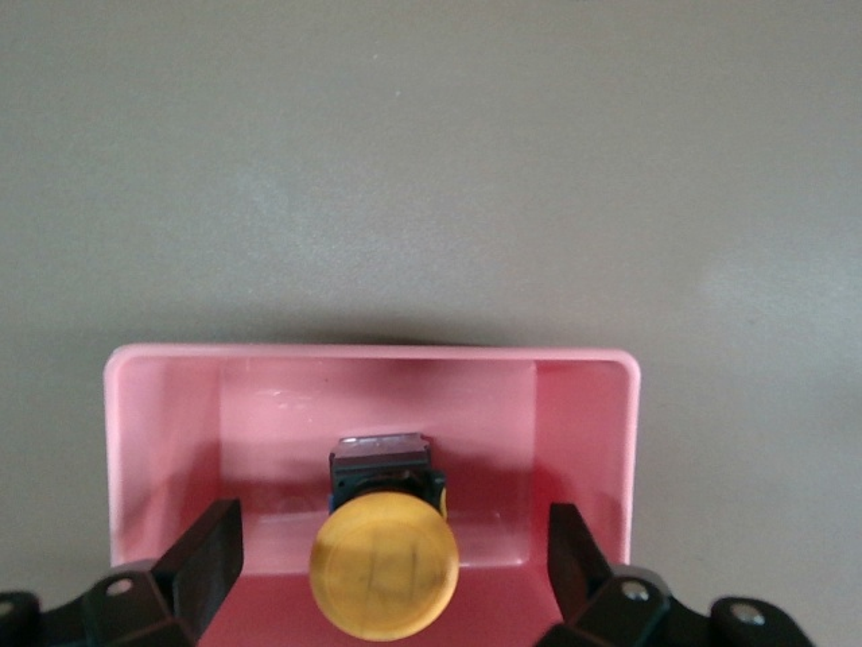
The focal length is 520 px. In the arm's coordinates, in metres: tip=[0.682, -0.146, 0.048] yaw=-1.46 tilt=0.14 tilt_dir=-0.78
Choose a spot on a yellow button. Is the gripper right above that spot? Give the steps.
Yellow button: pixel (384, 553)
Spot straight below the gripper: (400, 515)
Error right in the picture ≈ -0.006 m
Error up in the picture ≈ 0.003 m
Picture right, in the arm's axes = (cos(yaw), sin(yaw)) = (cos(-1.46), sin(-1.46)) = (0.111, -0.994)
Picture up, in the arm's axes = (-sin(yaw), cos(yaw)) = (0.994, 0.111)
Move = error right · picture right + error up · picture up = -0.006 · (0.111, -0.994) + 0.003 · (0.994, 0.111) = (0.002, 0.006) m
Target = tip + move = (0.682, -0.146) + (0.002, 0.006) = (0.684, -0.140) m
Length of the move = √(0.002² + 0.006²) = 0.006 m
Lined up (within 0.02 m)? 0.006 < 0.02, so yes
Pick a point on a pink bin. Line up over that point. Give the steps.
Pink bin: pixel (528, 427)
Spot straight below the gripper: (400, 515)
Error right in the picture ≈ 0.056 m
Error up in the picture ≈ 0.015 m
Picture right, in the arm's axes = (cos(yaw), sin(yaw)) = (cos(-1.46), sin(-1.46)) = (0.111, -0.994)
Picture up, in the arm's axes = (-sin(yaw), cos(yaw)) = (0.994, 0.111)
Move = error right · picture right + error up · picture up = 0.056 · (0.111, -0.994) + 0.015 · (0.994, 0.111) = (0.021, -0.054) m
Target = tip + move = (0.682, -0.146) + (0.021, -0.054) = (0.703, -0.200) m
Length of the move = √(0.021² + (-0.054)²) = 0.058 m
Already lined up (within 0.02 m)? 0.058 ≥ 0.02, so no
